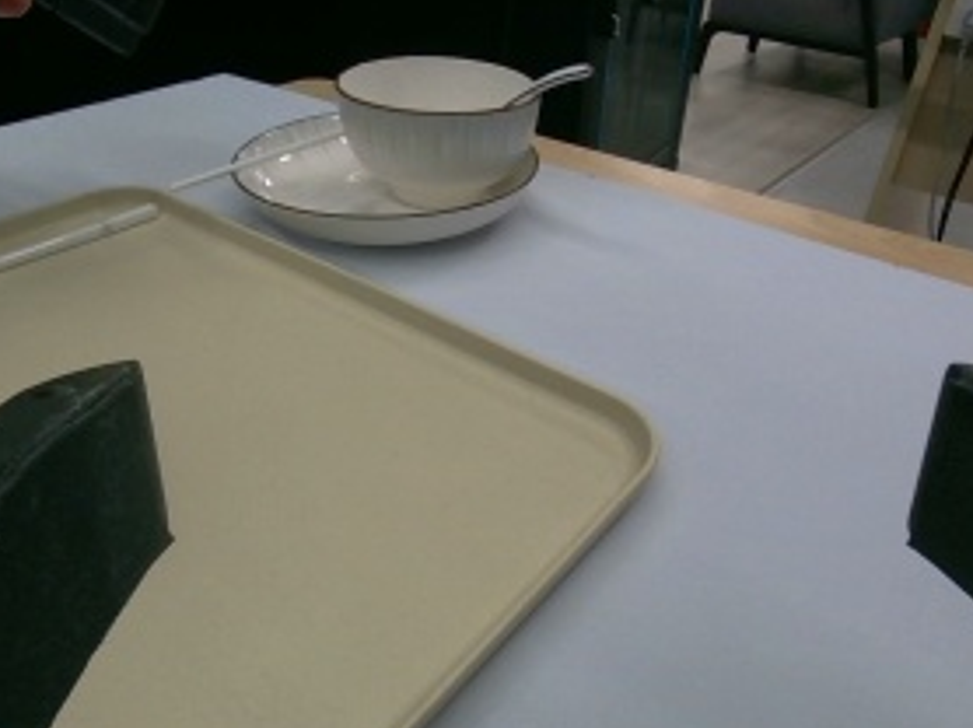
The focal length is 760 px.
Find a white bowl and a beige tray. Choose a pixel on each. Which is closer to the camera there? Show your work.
White bowl: pixel (439, 141), depth ≈ 40.0 cm
Beige tray: pixel (400, 470), depth ≈ 28.1 cm
Depths: 28.1 < 40.0
Closer to the camera: beige tray
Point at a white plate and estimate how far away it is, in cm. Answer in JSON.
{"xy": [309, 187], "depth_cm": 47.6}
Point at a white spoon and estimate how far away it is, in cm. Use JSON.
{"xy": [540, 85], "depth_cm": 42.6}
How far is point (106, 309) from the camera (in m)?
0.367
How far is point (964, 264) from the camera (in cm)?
47.5
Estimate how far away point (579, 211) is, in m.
0.473
